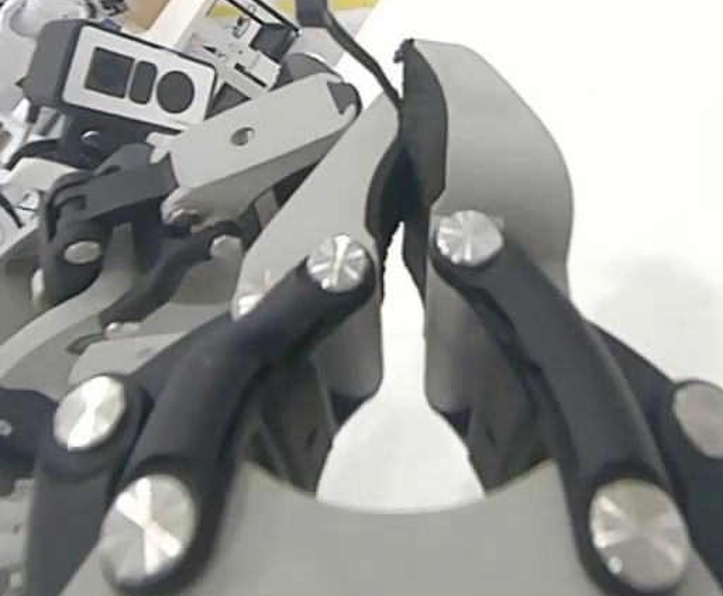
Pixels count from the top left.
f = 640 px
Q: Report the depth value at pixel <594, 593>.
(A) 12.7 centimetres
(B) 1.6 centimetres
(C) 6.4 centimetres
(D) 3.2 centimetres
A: C
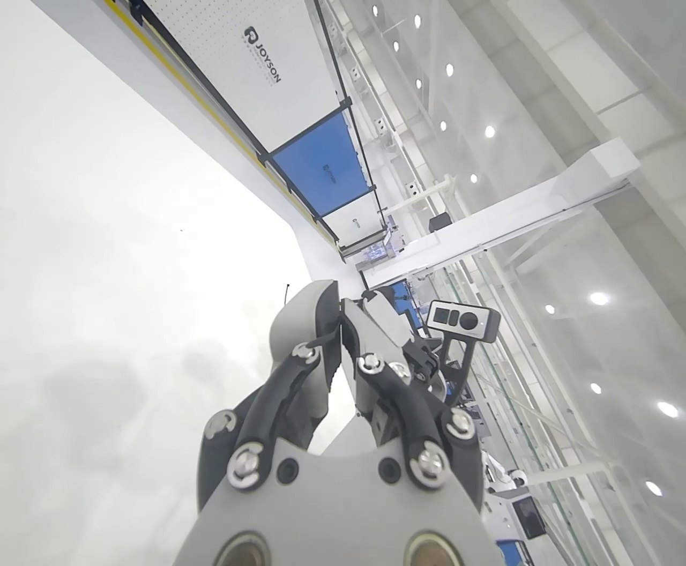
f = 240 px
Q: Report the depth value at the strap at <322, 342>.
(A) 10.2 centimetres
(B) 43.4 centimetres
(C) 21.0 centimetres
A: A
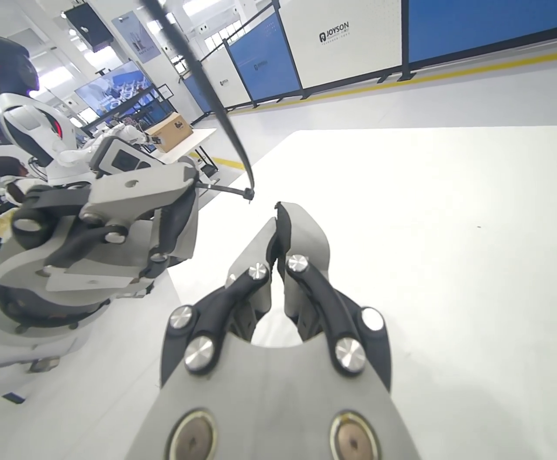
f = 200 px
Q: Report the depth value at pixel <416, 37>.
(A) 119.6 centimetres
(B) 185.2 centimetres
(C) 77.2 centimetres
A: B
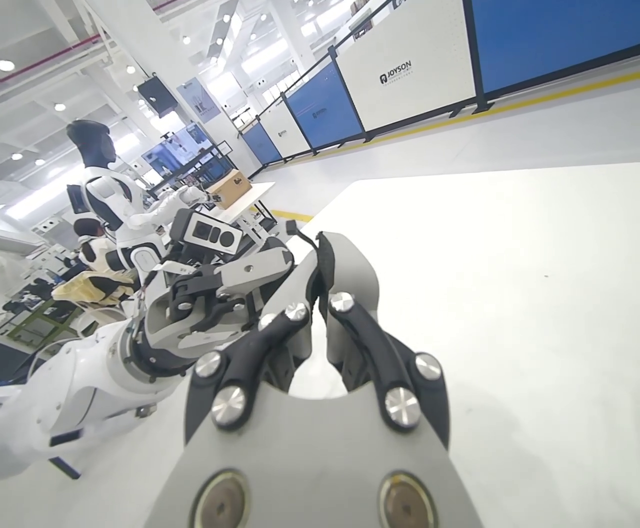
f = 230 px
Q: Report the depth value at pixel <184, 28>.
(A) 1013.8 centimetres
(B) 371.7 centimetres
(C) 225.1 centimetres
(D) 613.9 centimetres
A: B
